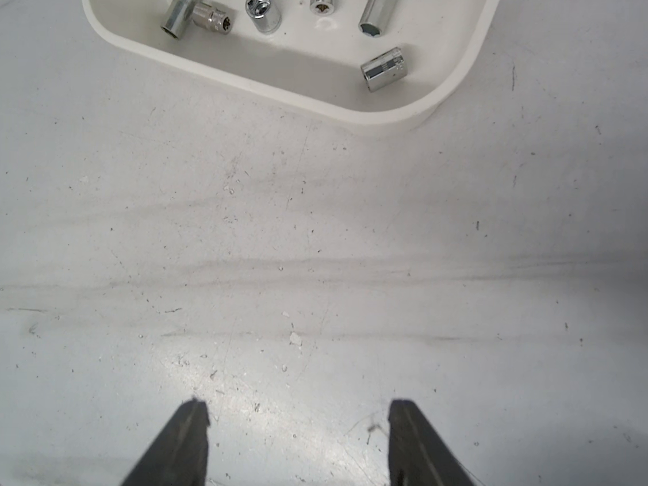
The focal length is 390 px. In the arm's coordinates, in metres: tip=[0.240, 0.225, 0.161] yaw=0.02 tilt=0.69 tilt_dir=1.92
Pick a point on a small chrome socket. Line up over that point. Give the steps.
Small chrome socket: pixel (264, 12)
Where the gripper would land: (363, 337)
Gap right in the picture ≈ -0.061 m
Gap up in the picture ≈ 0.199 m
Picture right, in the arm's axes = (cos(yaw), sin(yaw)) = (cos(0.02), sin(0.02)) = (1.000, 0.020)
Picture up, in the arm's axes = (-sin(yaw), cos(yaw)) = (-0.020, 1.000)
Move = gap right × picture right + gap up × picture up = -0.061 × (1.000, 0.020) + 0.199 × (-0.020, 1.000) = (-0.065, 0.198) m
Target = tip + move = (0.240, 0.225) + (-0.065, 0.198) = (0.175, 0.423) m
Distance to move = √((-0.065)² + 0.198²) = 0.208 m
Lined up to begin with (within 0.02 m)? 0.208 ≥ 0.02, so no
